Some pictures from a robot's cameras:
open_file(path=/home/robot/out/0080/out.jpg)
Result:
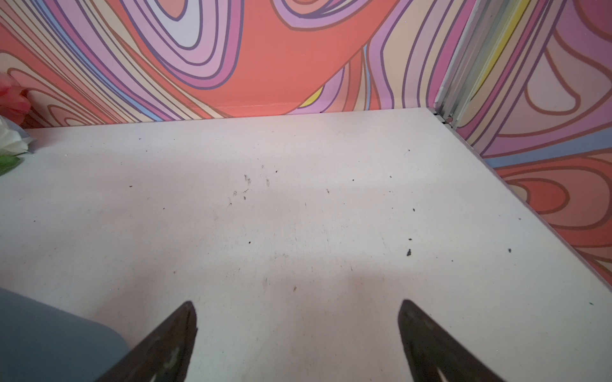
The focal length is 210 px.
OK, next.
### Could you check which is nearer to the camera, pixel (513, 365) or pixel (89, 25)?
Should be pixel (513, 365).

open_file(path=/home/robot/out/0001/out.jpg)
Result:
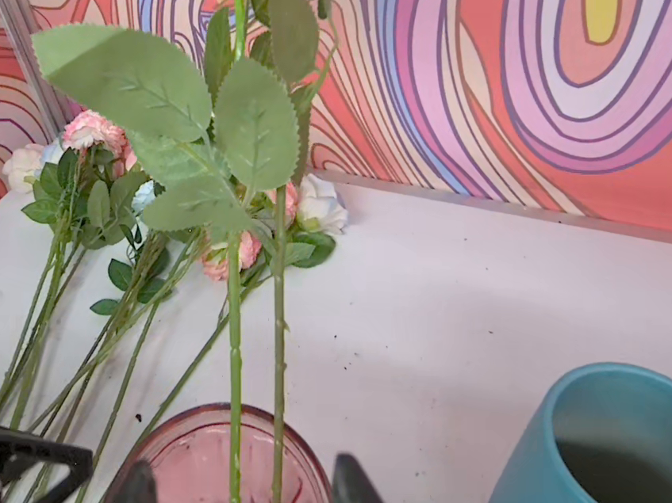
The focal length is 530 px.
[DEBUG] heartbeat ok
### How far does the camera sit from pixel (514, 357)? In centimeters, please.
52.8 centimeters.

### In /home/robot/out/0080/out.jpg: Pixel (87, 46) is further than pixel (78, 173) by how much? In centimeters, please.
Roughly 5.2 centimeters farther from the camera.

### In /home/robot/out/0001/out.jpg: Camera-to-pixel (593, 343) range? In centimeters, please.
Somewhere near 53.8 centimeters.

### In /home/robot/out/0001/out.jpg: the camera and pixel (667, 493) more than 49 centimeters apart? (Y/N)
N

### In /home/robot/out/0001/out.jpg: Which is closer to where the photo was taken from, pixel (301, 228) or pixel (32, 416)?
Pixel (32, 416) is closest.

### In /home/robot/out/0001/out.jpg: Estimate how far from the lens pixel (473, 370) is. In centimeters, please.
Looks like 52.0 centimeters.

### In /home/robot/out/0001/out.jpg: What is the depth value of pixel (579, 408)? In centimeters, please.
The depth is 27.5 centimeters.

